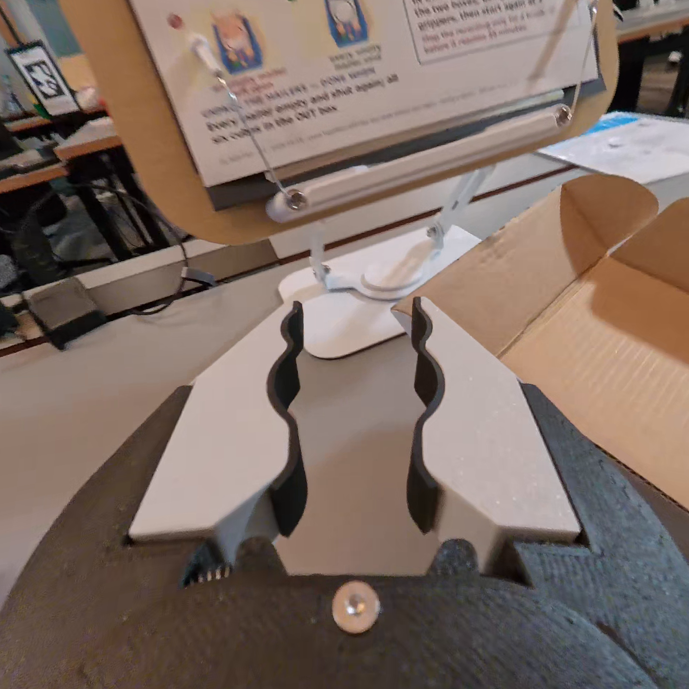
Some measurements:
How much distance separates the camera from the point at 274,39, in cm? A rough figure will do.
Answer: 22cm
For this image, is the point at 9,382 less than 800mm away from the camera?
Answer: yes
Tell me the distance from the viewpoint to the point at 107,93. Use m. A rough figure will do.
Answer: 0.21m
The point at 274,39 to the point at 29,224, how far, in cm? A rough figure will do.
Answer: 192cm
